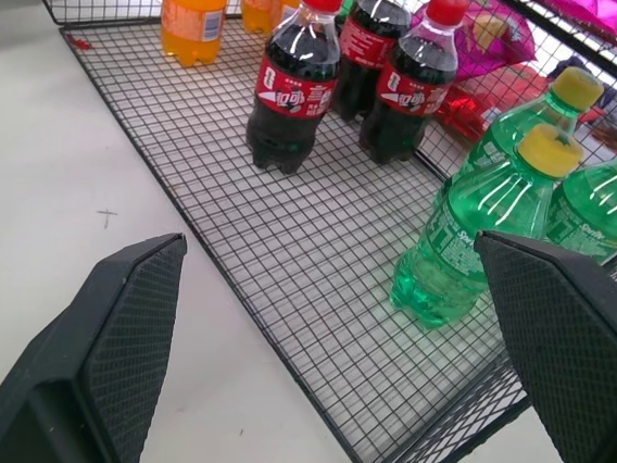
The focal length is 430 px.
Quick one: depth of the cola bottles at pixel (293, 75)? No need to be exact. 31 centimeters
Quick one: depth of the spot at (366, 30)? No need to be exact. 38 centimeters
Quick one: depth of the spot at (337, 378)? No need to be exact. 28 centimeters
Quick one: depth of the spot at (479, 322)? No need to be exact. 35 centimeters
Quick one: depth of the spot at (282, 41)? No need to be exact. 31 centimeters
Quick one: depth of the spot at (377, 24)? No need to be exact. 38 centimeters
